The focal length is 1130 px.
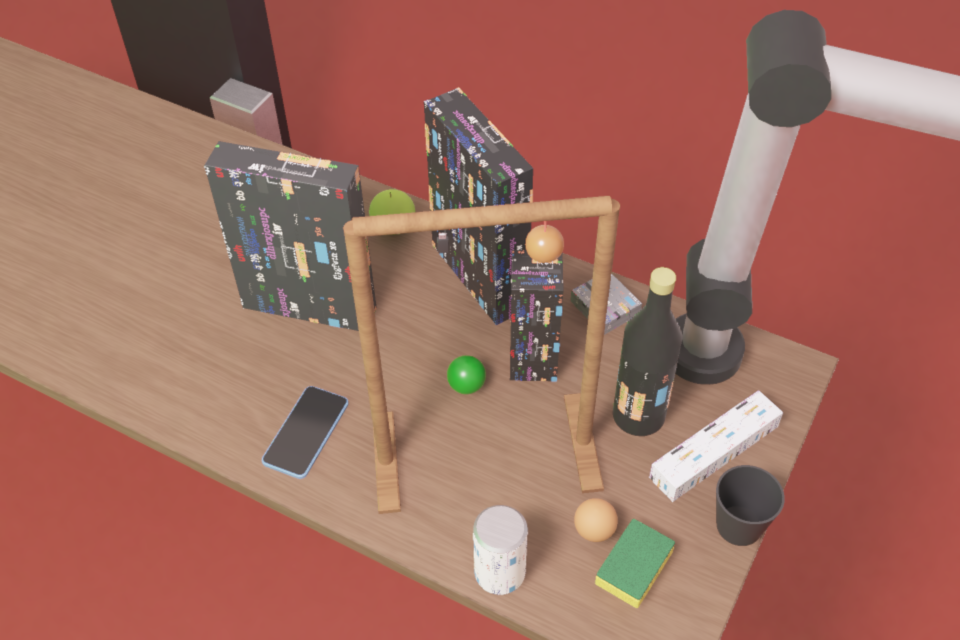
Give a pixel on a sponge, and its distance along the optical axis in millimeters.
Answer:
(635,563), 1447 millimeters

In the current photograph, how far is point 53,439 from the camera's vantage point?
2673 millimetres

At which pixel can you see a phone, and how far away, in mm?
(305,432), 1602 mm

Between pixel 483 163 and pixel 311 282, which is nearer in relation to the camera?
pixel 483 163

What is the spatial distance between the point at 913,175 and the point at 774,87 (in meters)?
2.173

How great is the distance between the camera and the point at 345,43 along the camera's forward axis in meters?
3.606

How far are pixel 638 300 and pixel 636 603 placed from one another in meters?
0.490

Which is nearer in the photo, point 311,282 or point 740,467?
point 740,467

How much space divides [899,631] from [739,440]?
1071mm

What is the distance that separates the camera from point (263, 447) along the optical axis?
1597 millimetres

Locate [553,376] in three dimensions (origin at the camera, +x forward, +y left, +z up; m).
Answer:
(1.654, -0.108, -0.083)

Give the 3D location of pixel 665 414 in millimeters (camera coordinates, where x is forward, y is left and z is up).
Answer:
(1594, -262, -133)

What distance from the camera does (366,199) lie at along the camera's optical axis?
1.905 meters

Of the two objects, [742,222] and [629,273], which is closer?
[742,222]

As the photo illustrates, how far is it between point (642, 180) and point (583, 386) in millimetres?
1821

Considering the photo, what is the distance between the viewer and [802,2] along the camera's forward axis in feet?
12.205

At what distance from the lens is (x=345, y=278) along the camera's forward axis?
1633 mm

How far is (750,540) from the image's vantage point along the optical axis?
1475 mm

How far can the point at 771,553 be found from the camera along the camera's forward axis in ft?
8.101
